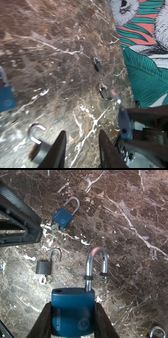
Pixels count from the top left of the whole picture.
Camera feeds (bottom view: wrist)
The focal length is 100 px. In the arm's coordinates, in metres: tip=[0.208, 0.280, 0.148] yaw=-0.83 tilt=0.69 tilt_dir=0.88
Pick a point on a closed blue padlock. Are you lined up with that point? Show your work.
Closed blue padlock: at (62, 217)
Where the gripper would land if lowered vertically: (70, 308)
Gap right in the picture ≈ -0.033 m
Gap up in the picture ≈ 0.148 m
Picture right, in the arm's axes = (cos(yaw), sin(yaw)) = (cos(-0.83), sin(-0.83)) = (0.675, -0.738)
Picture up, in the arm's axes = (-sin(yaw), cos(yaw)) = (0.738, 0.675)
Move = gap right × picture right + gap up × picture up = -0.033 × (0.675, -0.738) + 0.148 × (0.738, 0.675) = (0.087, 0.124) m
New position = tip + move = (0.208, 0.280) + (0.087, 0.124) = (0.295, 0.404) m
Length of the move = √(0.087² + 0.124²) = 0.151 m
Lined up (within 0.02 m)? 0.151 ≥ 0.02, so no
